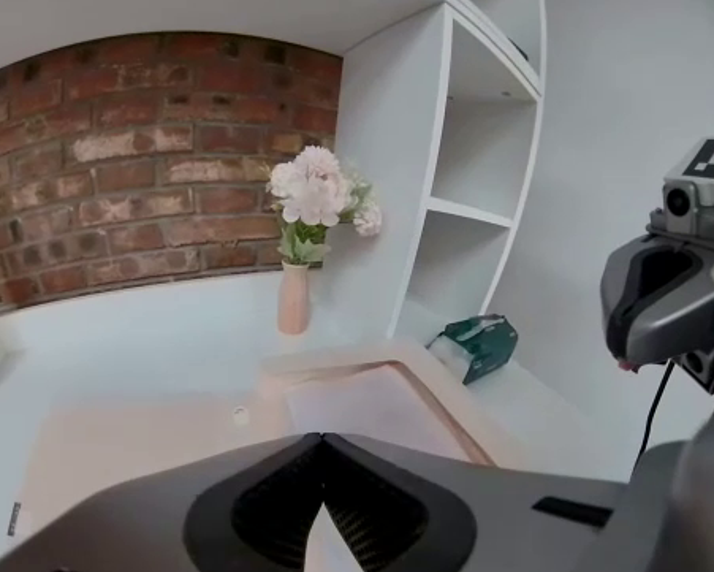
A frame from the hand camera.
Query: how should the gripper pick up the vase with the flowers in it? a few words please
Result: gently, keeping it upright
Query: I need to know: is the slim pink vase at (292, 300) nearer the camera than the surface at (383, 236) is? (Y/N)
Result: N.
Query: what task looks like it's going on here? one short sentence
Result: two grippers seem to be working with flat white material over a table.
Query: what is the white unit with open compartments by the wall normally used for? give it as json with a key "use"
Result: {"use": "storing or displaying things"}
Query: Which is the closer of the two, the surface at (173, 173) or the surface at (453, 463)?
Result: The surface at (453, 463).
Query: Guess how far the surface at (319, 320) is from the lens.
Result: Approximately 0.462 meters.
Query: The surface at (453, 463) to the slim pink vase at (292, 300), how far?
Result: Approximately 0.353 meters.
